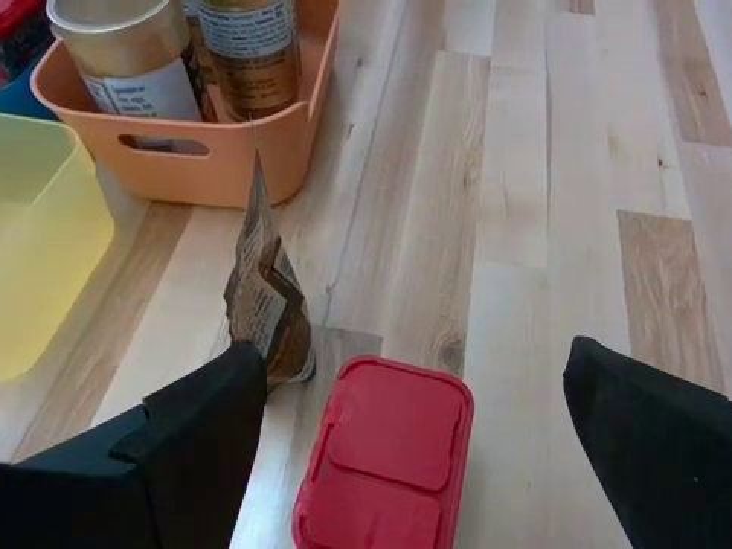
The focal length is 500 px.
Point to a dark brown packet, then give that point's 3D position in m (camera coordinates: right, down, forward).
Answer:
(263,298), at (-0.043, 0.010, 0.207)

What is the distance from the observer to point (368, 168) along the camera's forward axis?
334 millimetres

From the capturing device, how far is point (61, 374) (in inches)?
10.01

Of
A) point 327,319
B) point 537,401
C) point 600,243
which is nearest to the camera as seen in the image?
point 537,401

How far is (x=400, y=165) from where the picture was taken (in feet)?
1.103

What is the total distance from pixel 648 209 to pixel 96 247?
0.342 metres

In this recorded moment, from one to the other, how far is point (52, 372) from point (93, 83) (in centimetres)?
14.9

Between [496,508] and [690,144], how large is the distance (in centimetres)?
29.4

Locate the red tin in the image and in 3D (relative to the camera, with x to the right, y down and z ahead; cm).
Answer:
[383,456], at (0.5, 5.7, 15.4)

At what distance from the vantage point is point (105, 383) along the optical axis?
9.91 inches

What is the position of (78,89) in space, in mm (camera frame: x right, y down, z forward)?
(-160, -104, 275)

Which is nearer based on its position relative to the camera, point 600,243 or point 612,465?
point 612,465

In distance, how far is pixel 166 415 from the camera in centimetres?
7.0

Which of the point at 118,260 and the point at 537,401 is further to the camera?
the point at 118,260

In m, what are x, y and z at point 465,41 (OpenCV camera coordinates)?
(0.084, -0.195, 0.413)

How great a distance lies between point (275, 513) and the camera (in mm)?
220

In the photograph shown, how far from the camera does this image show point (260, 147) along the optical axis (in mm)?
257

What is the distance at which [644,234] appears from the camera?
306 mm

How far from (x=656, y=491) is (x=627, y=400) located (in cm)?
1.4
